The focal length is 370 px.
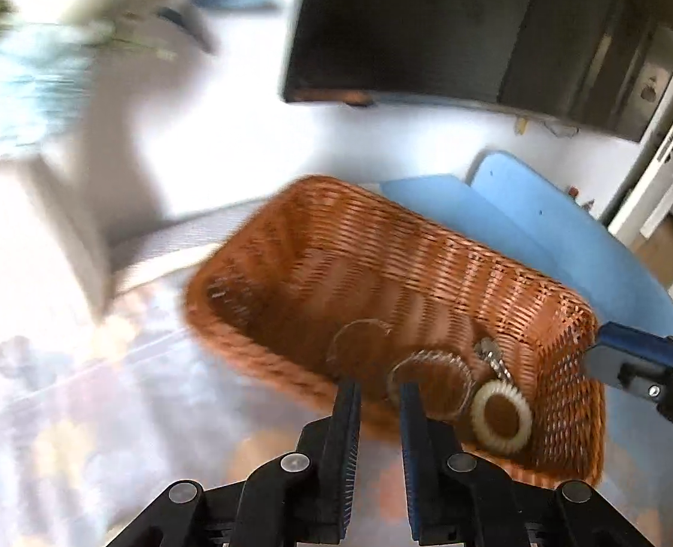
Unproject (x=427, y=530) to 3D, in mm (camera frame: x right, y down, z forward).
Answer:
(17, 52, 60)

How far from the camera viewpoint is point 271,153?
352 millimetres

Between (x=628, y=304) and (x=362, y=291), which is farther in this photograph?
(x=628, y=304)

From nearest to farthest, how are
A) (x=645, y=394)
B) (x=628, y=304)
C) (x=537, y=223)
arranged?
(x=645, y=394) → (x=628, y=304) → (x=537, y=223)

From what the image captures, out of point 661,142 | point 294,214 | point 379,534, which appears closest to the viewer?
point 379,534

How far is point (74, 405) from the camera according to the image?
20.0 cm

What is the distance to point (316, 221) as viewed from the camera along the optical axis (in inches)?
12.93

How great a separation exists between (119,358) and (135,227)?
134 millimetres

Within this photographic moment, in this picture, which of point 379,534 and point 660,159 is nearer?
point 379,534

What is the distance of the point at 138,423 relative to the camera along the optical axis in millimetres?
206

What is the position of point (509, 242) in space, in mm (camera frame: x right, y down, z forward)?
(222, -42, 441)

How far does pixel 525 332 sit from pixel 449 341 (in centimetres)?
8.4

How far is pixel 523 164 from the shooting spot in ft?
1.487

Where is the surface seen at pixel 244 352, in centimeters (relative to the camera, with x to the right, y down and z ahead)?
(-5.0, 4.1, 19.0)

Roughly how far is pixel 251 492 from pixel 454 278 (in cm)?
27.7

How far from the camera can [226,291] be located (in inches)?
9.33

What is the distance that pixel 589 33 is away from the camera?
0.944 ft

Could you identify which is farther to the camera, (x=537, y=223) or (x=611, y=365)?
(x=537, y=223)

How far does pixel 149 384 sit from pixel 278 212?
0.525 ft

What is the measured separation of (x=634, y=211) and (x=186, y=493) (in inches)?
73.76

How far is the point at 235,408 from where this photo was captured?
0.753 ft

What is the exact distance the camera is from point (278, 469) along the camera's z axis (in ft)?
0.238

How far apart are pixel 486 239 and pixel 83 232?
0.424m
